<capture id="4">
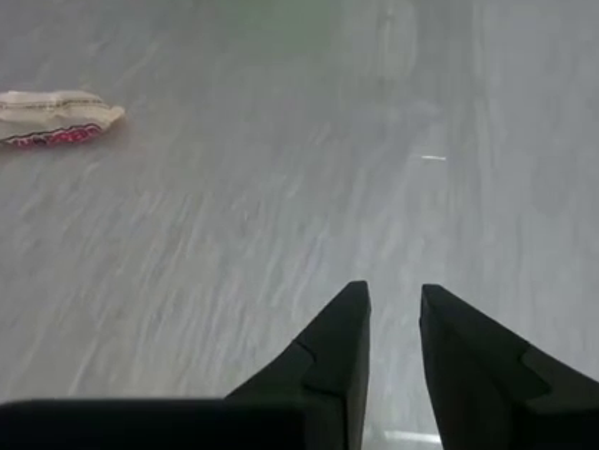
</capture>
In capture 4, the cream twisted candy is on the left.
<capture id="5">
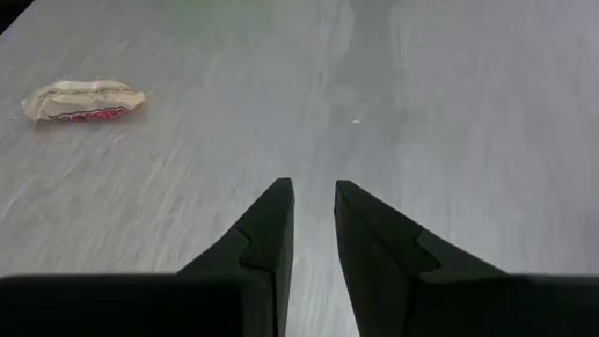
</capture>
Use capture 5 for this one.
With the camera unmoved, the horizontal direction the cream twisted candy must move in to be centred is right.
